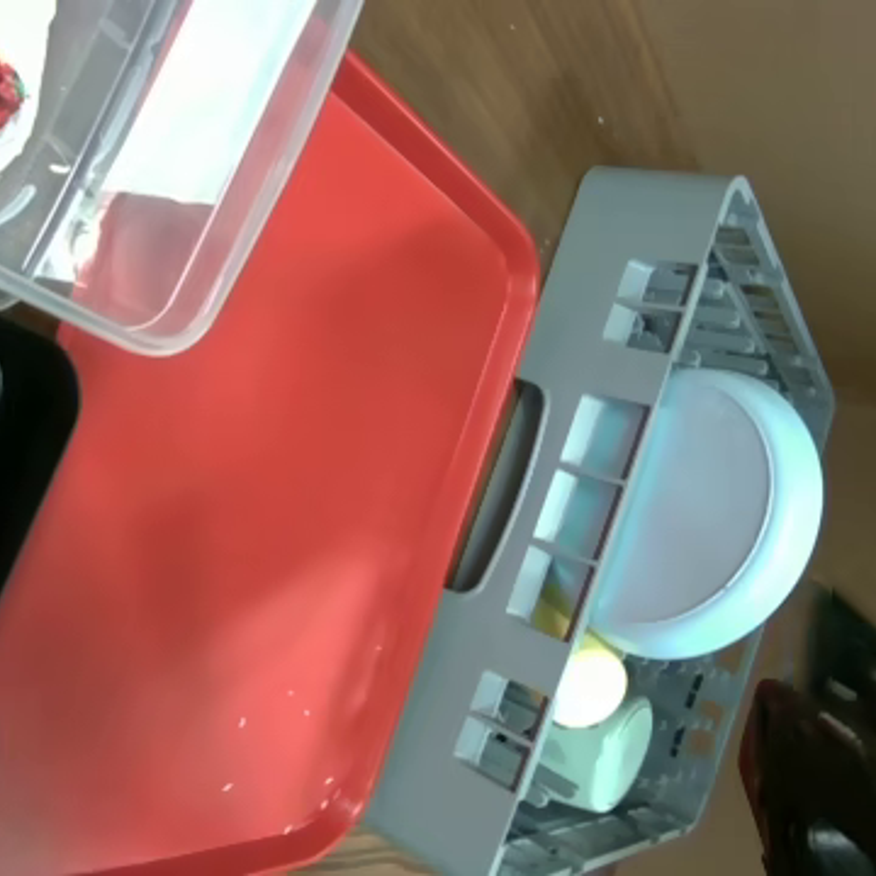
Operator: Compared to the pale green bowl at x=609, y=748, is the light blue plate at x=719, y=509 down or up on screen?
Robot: up
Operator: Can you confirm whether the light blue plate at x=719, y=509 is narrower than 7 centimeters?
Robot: no
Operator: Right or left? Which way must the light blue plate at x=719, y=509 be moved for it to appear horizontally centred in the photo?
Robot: left
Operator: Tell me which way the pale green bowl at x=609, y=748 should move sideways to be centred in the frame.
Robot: left
